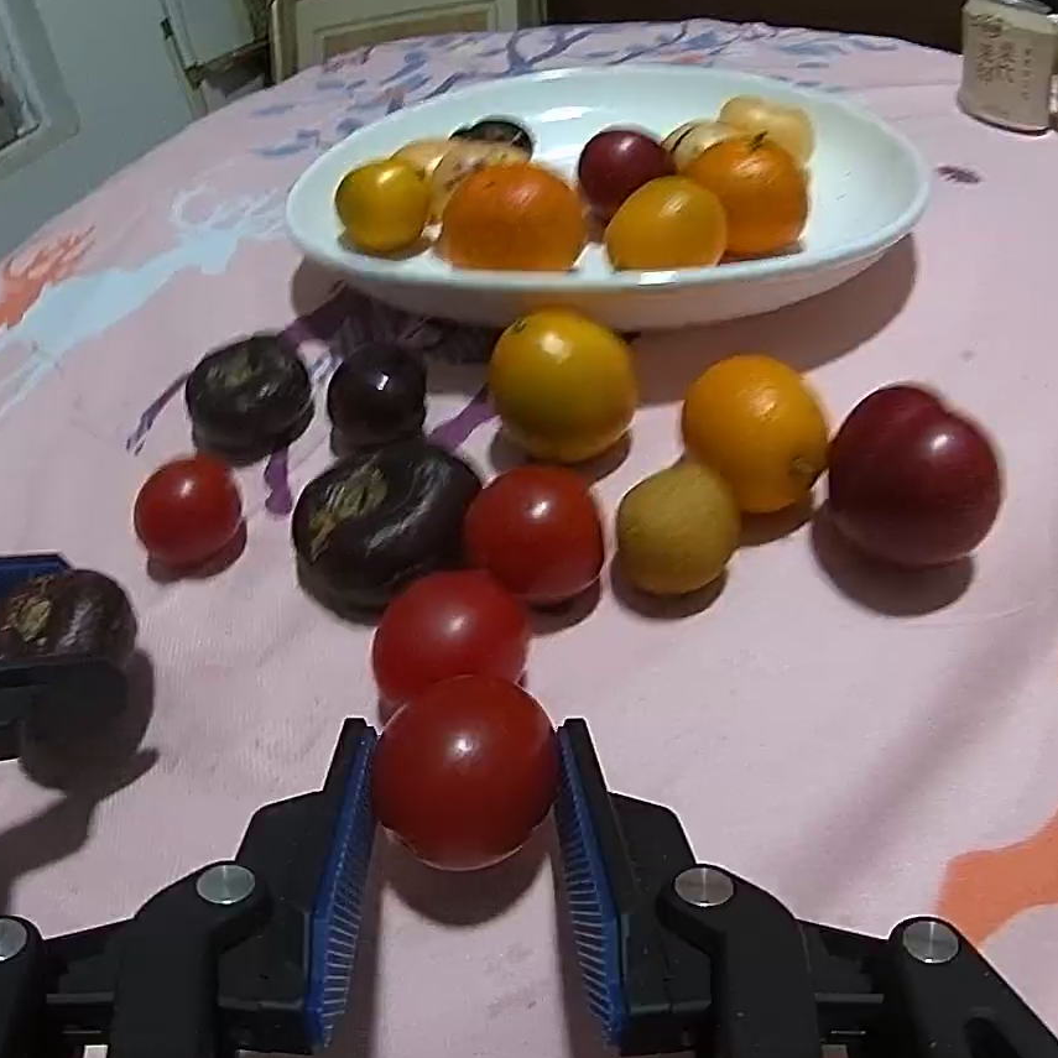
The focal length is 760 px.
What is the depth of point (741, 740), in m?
0.137
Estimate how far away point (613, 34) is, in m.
0.541
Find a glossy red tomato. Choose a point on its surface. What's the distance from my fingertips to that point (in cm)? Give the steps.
Where the fingertips would meet: at (474, 760), depth ≈ 12.9 cm
Glossy red tomato: at (464, 772), depth ≈ 10.5 cm
Forward = object depth - fingertip depth = 10.5 - 12.9 = -2.4 cm
Right of the fingertips ≈ -0.2 cm
Down from the fingertips ≈ -0.5 cm
Straight-line distance = √(forward² + right² + down²) = √((-2.4)² + (-0.2)² + (-0.5)²) = 2.5 cm
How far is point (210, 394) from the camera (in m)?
0.223
